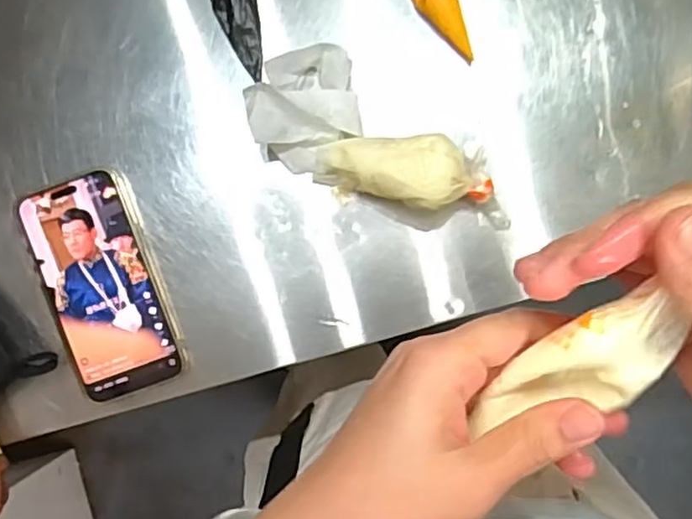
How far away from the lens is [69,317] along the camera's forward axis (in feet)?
1.573

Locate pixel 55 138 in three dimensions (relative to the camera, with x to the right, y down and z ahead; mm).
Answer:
(-215, -89, 497)

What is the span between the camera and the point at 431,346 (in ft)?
0.746

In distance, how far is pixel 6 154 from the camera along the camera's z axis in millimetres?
498

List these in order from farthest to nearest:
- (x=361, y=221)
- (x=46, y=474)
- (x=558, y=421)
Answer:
1. (x=46, y=474)
2. (x=361, y=221)
3. (x=558, y=421)

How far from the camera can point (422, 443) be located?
0.219 metres

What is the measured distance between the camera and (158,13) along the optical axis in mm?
495

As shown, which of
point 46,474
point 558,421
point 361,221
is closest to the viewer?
point 558,421

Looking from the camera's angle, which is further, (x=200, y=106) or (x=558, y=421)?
(x=200, y=106)

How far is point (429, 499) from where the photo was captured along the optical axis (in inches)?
8.52

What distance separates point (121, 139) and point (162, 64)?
0.062 metres

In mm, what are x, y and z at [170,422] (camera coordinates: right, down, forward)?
(-350, 324, 1306)

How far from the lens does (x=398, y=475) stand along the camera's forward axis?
0.715 feet

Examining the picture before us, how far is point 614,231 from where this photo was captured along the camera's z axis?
0.206m

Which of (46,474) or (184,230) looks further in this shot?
(46,474)

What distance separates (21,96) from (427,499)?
0.435m

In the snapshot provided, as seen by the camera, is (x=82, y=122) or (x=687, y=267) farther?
(x=82, y=122)

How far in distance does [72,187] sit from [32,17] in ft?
0.437

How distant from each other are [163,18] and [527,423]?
0.401 m

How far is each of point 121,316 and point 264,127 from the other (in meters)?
0.170

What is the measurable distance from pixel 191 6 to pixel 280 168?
13.1cm

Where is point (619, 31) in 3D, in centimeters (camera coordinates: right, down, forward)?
(20.0, -16.6, 51.2)

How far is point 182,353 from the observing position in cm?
48.3
